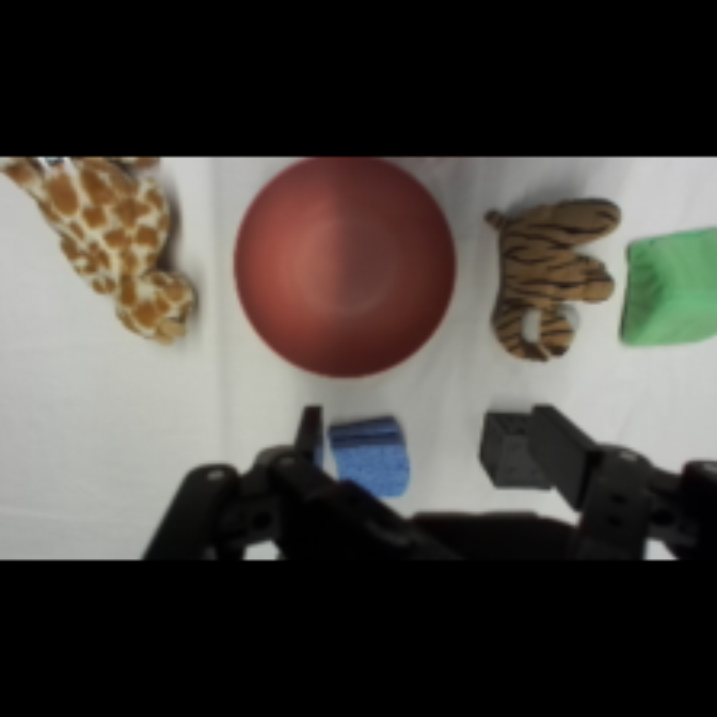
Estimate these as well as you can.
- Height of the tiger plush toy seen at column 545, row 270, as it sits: 0.076 m
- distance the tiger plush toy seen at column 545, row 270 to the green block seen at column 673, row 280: 0.113 m
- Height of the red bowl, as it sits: 0.053 m
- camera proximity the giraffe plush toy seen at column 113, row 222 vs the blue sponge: the giraffe plush toy
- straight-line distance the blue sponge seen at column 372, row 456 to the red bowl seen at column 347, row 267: 0.184 m
